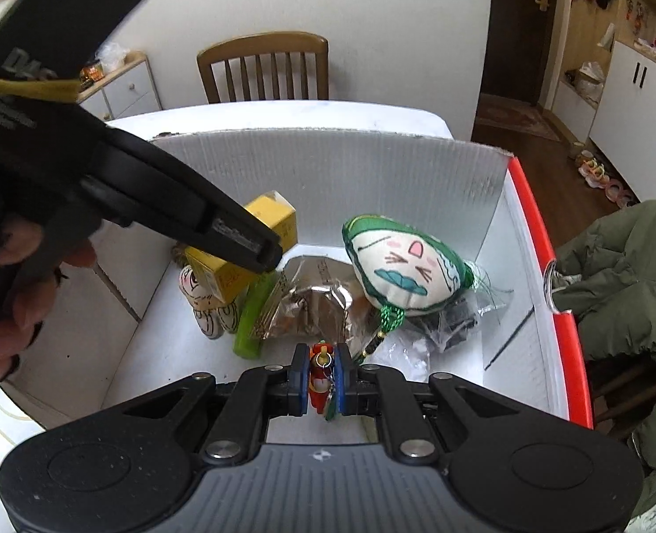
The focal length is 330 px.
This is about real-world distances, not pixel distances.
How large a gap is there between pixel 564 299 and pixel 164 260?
0.623m

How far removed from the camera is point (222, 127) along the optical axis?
1.503 ft

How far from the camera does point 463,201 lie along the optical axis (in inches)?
8.77

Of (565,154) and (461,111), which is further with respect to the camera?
(565,154)

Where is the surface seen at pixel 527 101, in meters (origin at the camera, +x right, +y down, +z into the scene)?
(1.768, -1.459, 2.265)

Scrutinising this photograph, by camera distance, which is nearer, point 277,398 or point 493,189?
point 277,398

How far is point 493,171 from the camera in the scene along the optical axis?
0.649 feet

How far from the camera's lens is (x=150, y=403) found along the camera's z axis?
6.9cm

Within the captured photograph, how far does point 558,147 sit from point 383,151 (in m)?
2.454

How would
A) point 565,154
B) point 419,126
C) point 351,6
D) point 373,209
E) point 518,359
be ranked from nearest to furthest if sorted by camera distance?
point 518,359, point 373,209, point 419,126, point 351,6, point 565,154

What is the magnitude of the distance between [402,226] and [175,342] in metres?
0.183

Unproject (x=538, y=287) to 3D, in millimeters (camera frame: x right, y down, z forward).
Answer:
(103, 10, 138)

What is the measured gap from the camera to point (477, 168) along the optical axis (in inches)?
7.88

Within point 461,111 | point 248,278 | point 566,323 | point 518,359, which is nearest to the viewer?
point 566,323

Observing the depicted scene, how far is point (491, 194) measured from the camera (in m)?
0.212

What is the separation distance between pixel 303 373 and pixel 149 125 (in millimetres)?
596

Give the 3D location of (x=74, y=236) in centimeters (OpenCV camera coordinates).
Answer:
(-9.3, -1.2, 9.5)

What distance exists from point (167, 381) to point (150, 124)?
0.503 metres

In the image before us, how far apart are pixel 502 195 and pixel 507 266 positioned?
53 mm

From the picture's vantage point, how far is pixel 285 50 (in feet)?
2.933

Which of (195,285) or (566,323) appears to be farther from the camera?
(195,285)

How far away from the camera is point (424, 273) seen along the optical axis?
0.168 metres

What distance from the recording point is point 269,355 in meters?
0.221
